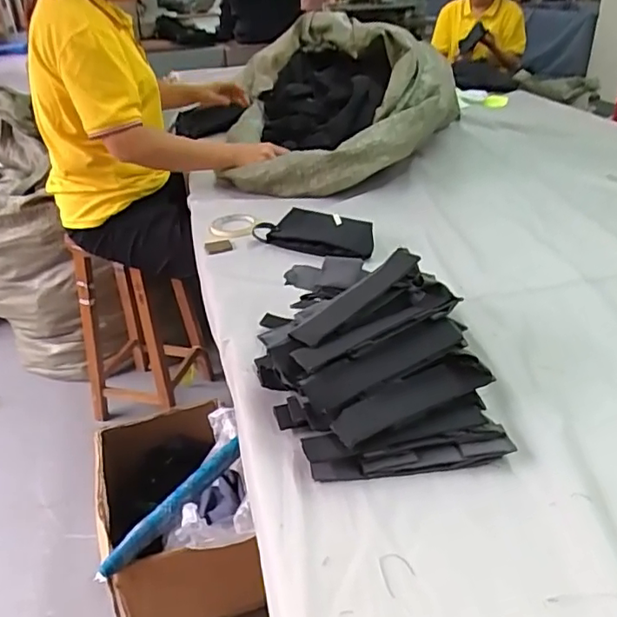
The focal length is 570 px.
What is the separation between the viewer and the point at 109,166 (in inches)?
50.00

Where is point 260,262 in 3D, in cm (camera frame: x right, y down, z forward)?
(-8.4, -8.0, 99.6)

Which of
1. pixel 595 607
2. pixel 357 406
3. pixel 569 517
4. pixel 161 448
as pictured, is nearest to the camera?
pixel 595 607

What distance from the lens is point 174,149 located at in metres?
1.223

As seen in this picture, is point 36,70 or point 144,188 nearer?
point 36,70

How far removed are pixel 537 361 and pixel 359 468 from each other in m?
0.282

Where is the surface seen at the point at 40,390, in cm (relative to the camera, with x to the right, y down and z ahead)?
(-87.4, 26.8, 185.9)

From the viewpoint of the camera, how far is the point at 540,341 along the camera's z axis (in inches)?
28.12

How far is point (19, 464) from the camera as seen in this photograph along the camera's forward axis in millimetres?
1642

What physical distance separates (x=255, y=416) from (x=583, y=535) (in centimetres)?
33.8

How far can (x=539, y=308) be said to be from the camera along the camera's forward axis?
76.8cm

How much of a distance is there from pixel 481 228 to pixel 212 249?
0.540m

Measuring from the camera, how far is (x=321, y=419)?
0.577 meters

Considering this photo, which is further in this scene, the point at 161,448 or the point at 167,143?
the point at 161,448

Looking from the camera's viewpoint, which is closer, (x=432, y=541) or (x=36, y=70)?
(x=432, y=541)

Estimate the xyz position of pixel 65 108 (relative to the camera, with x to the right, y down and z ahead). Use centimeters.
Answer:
(-52.0, -42.9, 122.1)

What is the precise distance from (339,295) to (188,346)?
1.264 metres

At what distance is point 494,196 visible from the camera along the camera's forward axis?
128.8cm

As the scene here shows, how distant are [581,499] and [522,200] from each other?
0.878 meters

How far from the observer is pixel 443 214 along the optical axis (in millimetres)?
1180

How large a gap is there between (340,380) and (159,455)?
36.30 inches

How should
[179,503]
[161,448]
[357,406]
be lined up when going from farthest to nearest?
[161,448] > [179,503] > [357,406]

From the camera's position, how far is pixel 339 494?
531 millimetres
